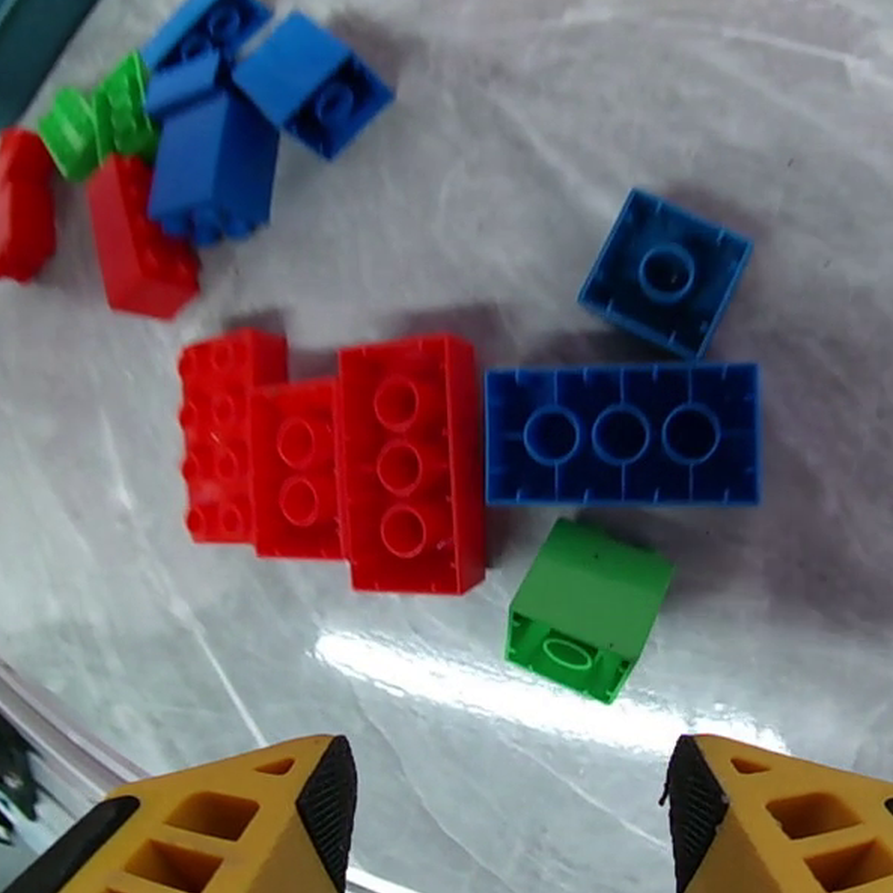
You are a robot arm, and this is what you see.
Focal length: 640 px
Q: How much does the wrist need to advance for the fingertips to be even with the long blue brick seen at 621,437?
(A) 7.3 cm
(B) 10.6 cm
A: A
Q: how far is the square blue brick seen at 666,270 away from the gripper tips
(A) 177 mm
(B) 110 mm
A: B
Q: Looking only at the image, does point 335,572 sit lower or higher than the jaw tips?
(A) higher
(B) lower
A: A
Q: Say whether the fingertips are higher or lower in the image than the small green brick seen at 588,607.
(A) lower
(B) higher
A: A
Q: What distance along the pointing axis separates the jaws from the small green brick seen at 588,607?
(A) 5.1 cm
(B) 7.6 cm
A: A
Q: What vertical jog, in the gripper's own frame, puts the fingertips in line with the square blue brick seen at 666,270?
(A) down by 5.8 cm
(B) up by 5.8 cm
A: B
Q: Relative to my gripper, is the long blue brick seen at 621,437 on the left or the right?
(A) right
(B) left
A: A
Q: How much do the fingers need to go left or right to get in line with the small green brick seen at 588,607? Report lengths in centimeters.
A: right by 1.6 cm
